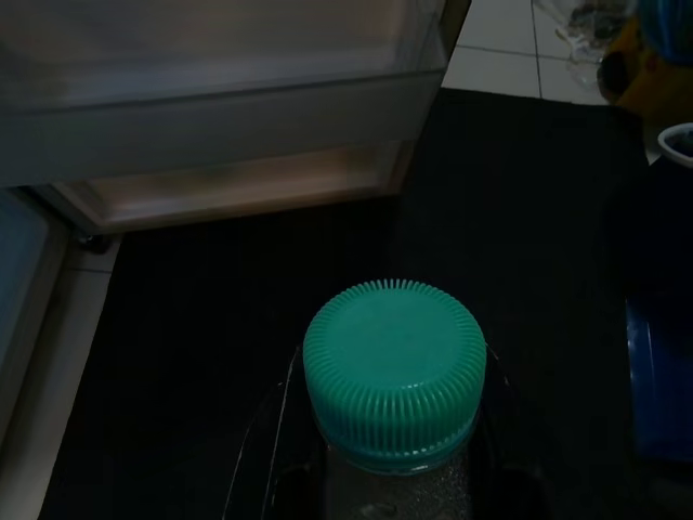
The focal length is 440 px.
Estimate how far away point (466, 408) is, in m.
0.066
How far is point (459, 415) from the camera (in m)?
0.065
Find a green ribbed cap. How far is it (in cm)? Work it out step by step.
Location: (395, 349)
Edges: (394, 281), (394, 471)
Size in the image = 471 - 281 = 190 px
Real size ≈ 3.1 cm
Distance = focal length · real size / size in the image = 440 · 3.1 / 190 = 7.2 cm
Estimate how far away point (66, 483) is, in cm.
53.3
